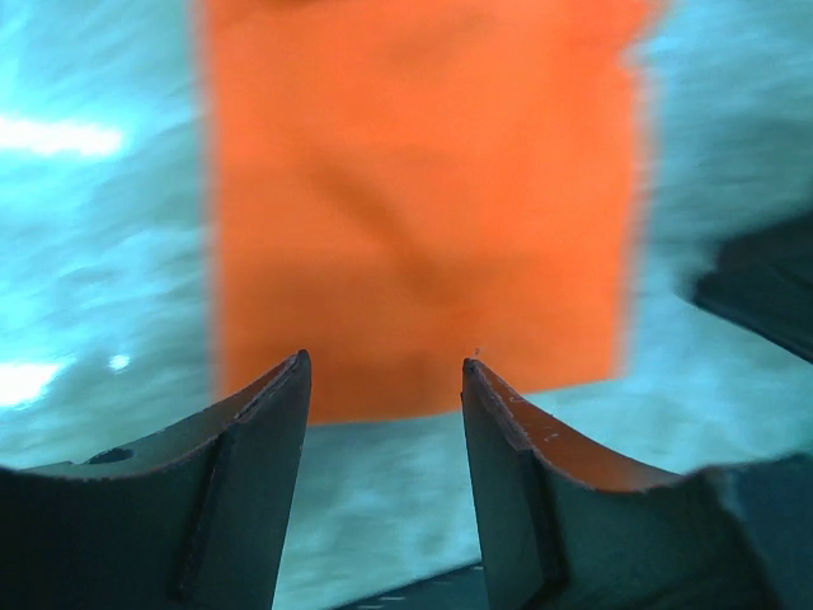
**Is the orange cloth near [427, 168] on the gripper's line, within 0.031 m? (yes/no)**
yes

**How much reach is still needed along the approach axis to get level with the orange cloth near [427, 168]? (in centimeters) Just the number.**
8.6

